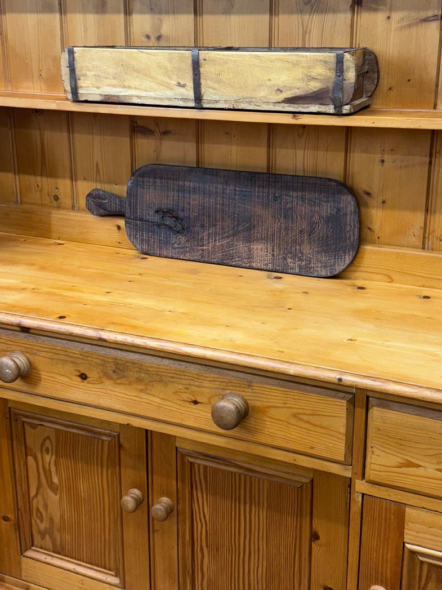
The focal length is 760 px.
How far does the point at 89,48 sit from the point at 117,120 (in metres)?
0.23

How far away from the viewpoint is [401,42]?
1.46 meters

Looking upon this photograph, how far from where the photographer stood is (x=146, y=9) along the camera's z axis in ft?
5.43

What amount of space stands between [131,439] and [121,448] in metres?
0.03

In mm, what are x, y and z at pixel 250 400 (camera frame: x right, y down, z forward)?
(50, 174, 1273)

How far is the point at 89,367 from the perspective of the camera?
1407 millimetres

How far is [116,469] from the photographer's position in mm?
1532

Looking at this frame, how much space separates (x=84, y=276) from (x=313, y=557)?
0.72 m

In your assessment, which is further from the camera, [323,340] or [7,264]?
[7,264]

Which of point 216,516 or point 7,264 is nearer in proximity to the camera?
point 216,516

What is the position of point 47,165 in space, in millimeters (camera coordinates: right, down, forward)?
(-426, -318, 1887)

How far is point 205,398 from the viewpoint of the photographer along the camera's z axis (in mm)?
1314

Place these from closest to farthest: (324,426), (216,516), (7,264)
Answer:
1. (324,426)
2. (216,516)
3. (7,264)

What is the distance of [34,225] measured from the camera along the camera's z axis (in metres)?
1.93

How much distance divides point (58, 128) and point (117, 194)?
223mm

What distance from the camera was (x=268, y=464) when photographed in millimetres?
1366

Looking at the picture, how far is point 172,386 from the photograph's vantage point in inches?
52.7

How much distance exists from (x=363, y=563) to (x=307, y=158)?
0.81m

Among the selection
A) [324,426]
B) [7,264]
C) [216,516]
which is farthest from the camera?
[7,264]

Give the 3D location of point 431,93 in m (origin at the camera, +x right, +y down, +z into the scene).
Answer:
(0.41, -0.39, 1.46)

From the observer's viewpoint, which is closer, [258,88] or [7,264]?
[258,88]

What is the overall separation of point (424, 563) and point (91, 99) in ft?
3.59

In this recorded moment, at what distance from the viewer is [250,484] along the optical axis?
140 cm
